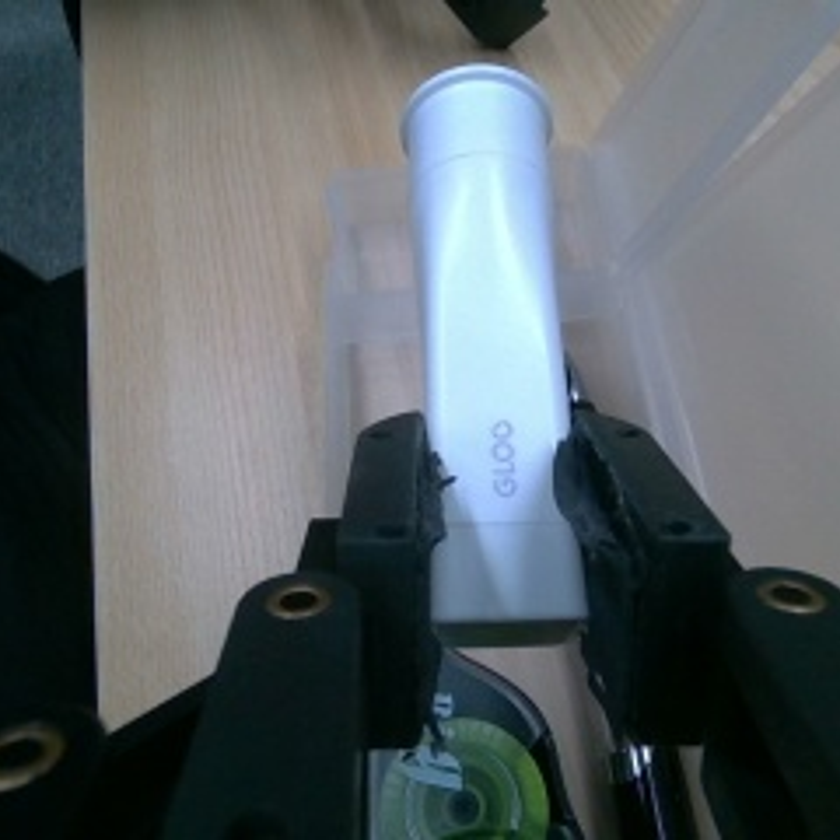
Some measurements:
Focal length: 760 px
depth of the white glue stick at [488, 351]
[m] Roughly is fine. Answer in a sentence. The distance from the camera to the white glue stick at [488, 351] is 0.11 m.
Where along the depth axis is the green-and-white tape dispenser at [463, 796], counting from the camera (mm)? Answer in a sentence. In this image, the depth of the green-and-white tape dispenser at [463, 796] is roughly 139 mm.
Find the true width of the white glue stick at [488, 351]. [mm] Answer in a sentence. A gripper closing on the white glue stick at [488, 351] needs an opening of about 20 mm.
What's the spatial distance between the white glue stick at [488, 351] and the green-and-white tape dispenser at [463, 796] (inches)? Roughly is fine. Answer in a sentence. Measured point to point, the white glue stick at [488, 351] and the green-and-white tape dispenser at [463, 796] are 3 in apart.
